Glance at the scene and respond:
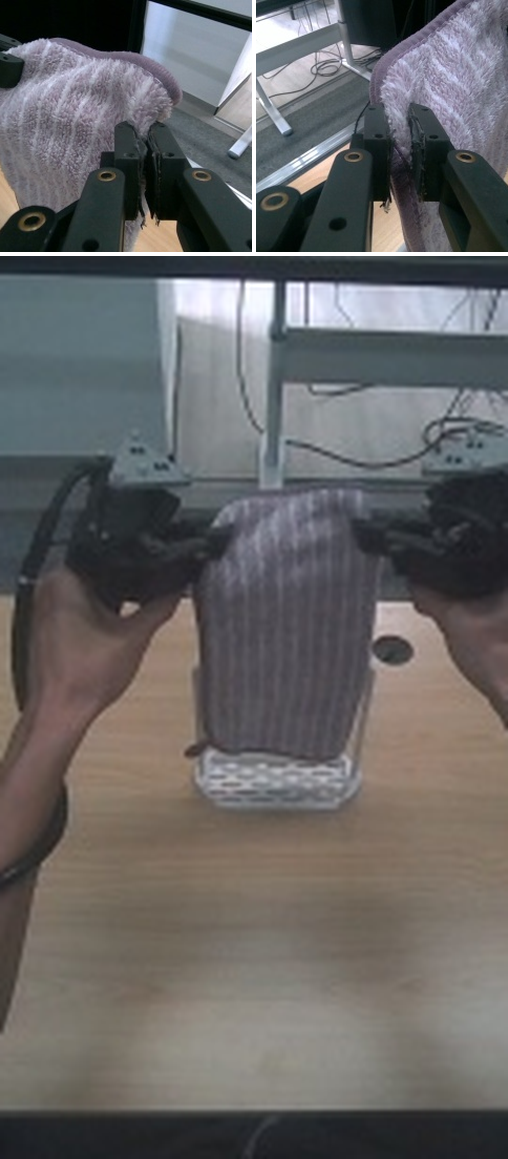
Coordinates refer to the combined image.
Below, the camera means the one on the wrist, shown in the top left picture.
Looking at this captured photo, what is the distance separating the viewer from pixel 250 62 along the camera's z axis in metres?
1.819

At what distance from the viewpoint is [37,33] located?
1.125 m

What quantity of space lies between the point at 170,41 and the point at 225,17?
824mm

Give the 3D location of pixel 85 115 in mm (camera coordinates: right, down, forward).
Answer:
(-25, -6, 141)

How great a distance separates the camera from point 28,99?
0.159 metres

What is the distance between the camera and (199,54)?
5.057 ft

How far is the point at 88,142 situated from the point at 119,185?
0.077 m

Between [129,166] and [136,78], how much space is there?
5.8 centimetres

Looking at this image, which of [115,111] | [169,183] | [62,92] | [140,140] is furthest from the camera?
[62,92]

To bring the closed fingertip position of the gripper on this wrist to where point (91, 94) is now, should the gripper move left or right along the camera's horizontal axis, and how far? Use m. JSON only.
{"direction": "left", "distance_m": 0.028}

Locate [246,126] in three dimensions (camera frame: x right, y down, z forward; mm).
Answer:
(858, 4, 1652)

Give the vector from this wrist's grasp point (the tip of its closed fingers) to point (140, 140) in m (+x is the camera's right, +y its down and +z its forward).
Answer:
(0.001, 0.000, -0.010)

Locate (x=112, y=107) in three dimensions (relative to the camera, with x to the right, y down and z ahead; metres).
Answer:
(-0.008, -0.011, 0.133)

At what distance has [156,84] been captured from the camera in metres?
0.111

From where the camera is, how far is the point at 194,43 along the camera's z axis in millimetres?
1523

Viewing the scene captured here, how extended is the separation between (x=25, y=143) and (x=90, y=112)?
0.191 ft

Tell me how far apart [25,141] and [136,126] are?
96mm

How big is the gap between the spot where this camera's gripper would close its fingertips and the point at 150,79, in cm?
3.1

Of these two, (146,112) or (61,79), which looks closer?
(146,112)

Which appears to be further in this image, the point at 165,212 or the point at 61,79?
the point at 61,79

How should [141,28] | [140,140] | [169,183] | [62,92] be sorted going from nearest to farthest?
[169,183], [140,140], [62,92], [141,28]

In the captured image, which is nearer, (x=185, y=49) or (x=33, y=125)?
(x=33, y=125)

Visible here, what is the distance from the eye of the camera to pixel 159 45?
1707 mm

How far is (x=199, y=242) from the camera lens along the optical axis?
63 mm

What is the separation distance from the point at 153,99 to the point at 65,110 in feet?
0.225

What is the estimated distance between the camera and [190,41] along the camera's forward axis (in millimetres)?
1535

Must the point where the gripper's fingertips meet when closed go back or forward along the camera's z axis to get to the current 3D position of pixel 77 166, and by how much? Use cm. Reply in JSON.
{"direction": "forward", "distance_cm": 3.2}
